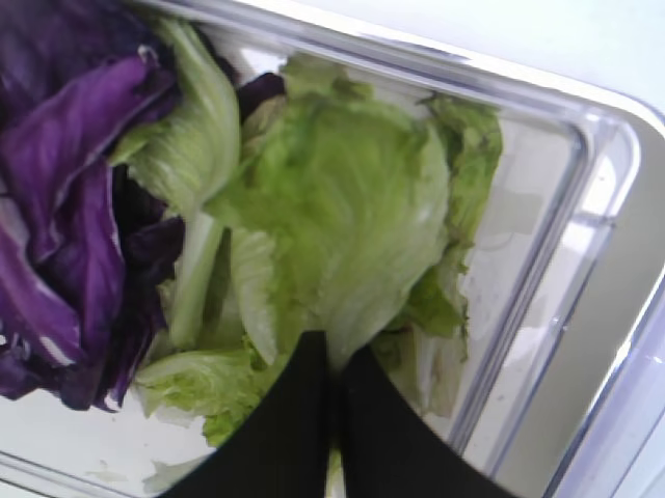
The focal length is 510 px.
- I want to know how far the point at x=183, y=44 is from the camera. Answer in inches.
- 5.1 inches.
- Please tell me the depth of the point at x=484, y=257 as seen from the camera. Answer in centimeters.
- 15.6 centimeters.
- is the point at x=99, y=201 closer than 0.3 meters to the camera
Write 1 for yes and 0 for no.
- 1
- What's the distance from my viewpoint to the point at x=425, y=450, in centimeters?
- 7.2 centimeters.
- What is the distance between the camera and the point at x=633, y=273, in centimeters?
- 15.0 centimeters.
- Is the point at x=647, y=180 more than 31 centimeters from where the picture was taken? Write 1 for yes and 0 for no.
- 0
